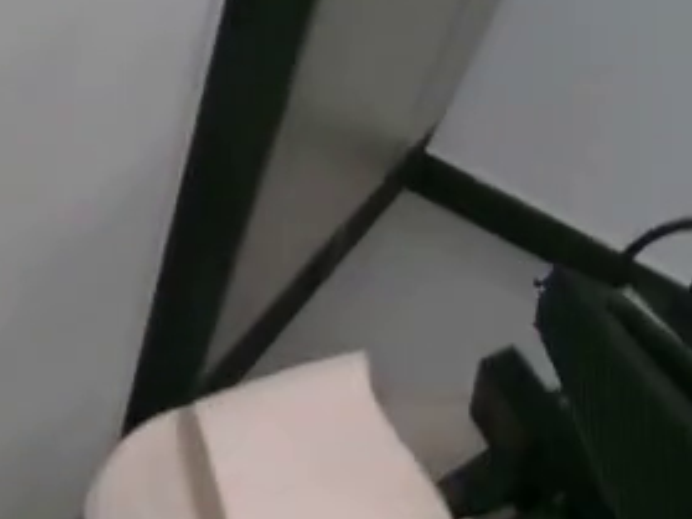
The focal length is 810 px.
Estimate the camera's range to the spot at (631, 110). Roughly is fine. Close to 125 cm.
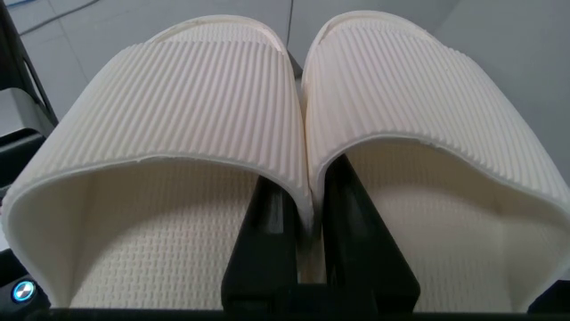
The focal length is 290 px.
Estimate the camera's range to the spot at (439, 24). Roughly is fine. Close to 37 cm.
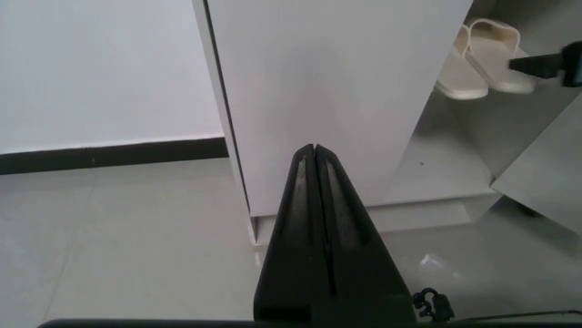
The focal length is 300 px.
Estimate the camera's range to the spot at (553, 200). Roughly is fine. Close to 45 cm.
